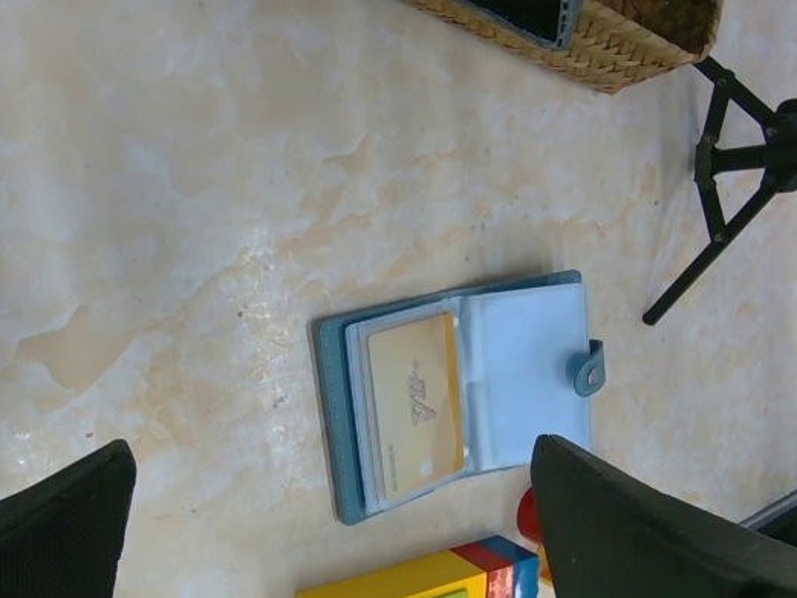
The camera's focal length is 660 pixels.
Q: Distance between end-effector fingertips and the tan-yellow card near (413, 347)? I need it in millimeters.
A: approx 181 millimeters
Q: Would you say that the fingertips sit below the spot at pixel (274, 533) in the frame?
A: No.
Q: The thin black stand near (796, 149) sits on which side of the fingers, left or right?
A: For the thin black stand near (796, 149), it's right.
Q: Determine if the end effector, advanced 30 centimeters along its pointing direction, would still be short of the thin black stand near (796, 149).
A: No
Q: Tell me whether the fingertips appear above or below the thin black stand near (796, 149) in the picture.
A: The fingertips appear below the thin black stand near (796, 149) in the picture.
